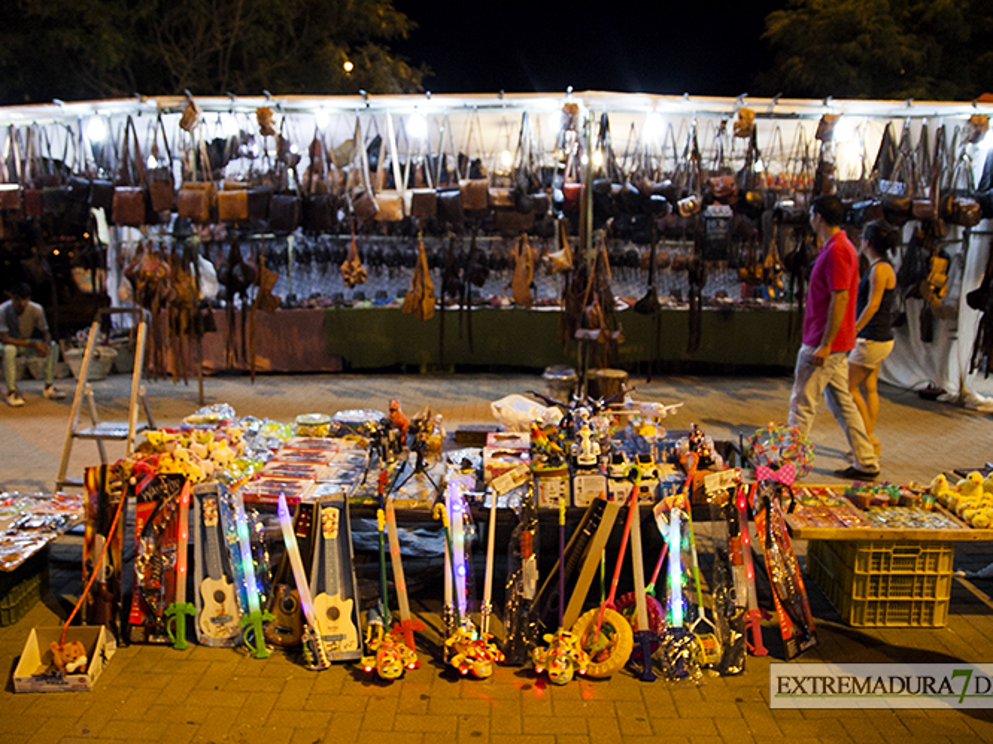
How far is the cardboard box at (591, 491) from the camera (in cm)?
341.4
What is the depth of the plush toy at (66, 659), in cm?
320.3
